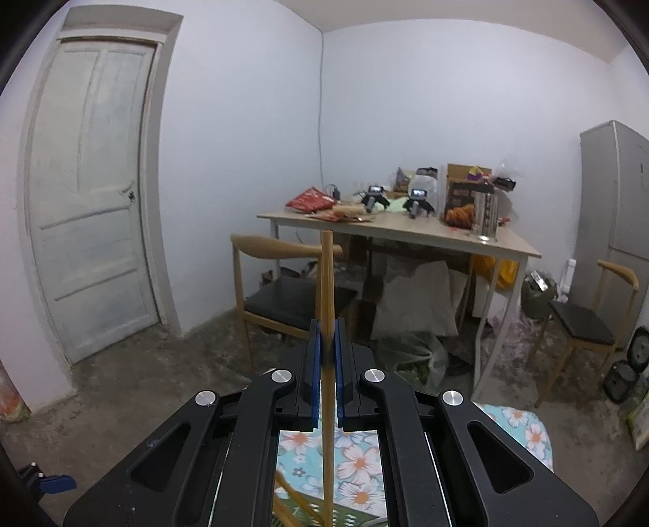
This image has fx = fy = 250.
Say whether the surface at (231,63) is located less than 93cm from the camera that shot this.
No.

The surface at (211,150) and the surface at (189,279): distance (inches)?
About 31.7in.

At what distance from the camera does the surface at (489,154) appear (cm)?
About 156.6cm.

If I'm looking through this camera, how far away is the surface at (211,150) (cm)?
About 129.7cm.

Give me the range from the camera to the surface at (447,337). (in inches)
About 54.3in.

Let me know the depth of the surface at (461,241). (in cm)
About 75.1cm.

